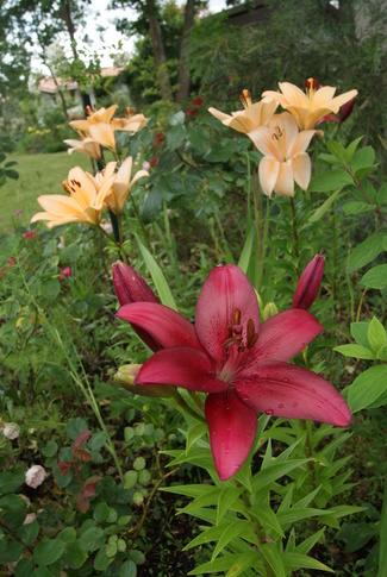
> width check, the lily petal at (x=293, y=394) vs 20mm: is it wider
yes
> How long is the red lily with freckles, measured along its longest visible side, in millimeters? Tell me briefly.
Estimated 183mm.
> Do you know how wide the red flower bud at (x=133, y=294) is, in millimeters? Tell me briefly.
Somewhere near 27mm.
